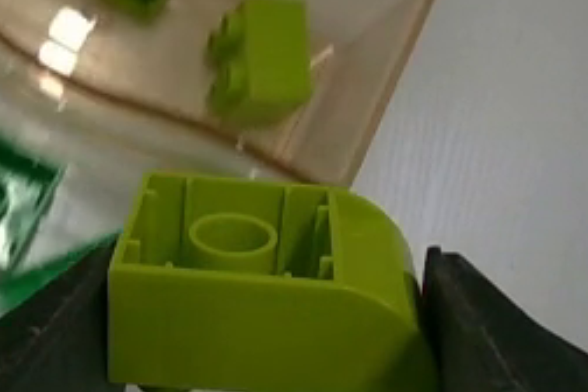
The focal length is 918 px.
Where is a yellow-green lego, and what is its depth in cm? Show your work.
Location: (267, 290)
Edges: (108, 279), (419, 306)
Apparent size = sqrt((419 - 108)**2 + (306 - 279)**2) = 312 px
Physical size ~ 4.4 cm
Distance from the camera = focal length * physical size / apparent size = 918 * 4.4 / 312 = 12.9 cm
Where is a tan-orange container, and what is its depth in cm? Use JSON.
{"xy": [381, 45], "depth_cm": 27.2}
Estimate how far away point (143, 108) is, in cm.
27.7
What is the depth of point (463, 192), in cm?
32.0
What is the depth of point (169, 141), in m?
0.284
